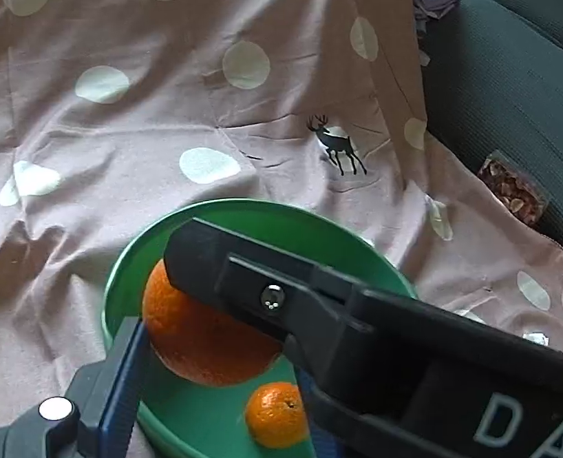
Need the camera-distance difference: the point at x=397, y=204 minus the point at x=9, y=252. Report lengths in centimetres. Roughly is fine. Digits only.
29

Compute the norm of the vector from the point at x=9, y=252 to the point at x=385, y=287. Report lengths in centimetres. Roughly is fine. Digits only.
28

What's the distance from my viewpoint to the point at x=436, y=60 in centimetres? Roughly is fine. Digits only.
71

